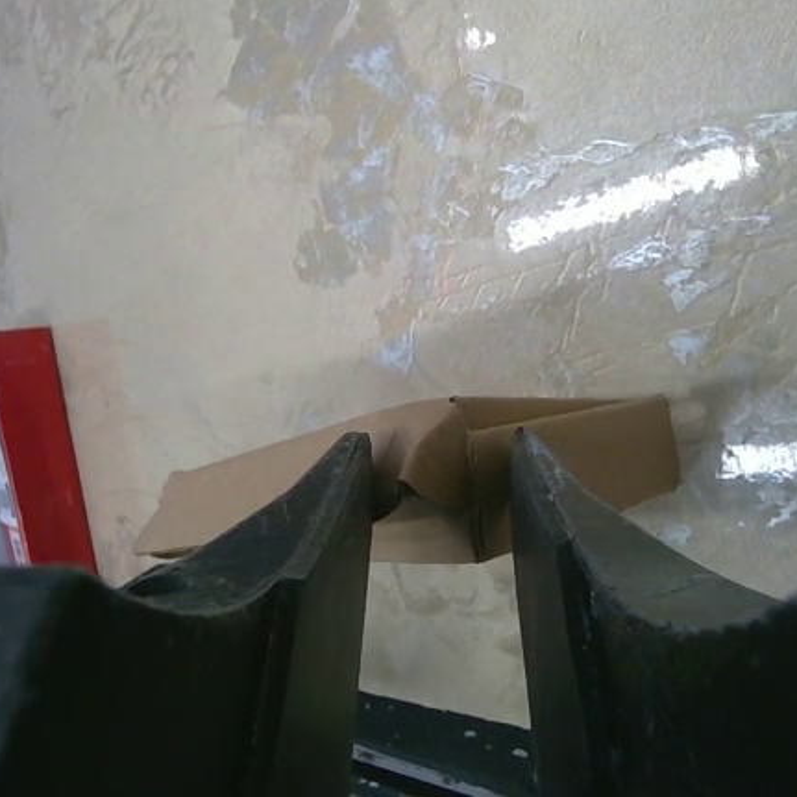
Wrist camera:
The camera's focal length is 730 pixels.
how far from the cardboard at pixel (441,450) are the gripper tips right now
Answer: ~0.3 inches.
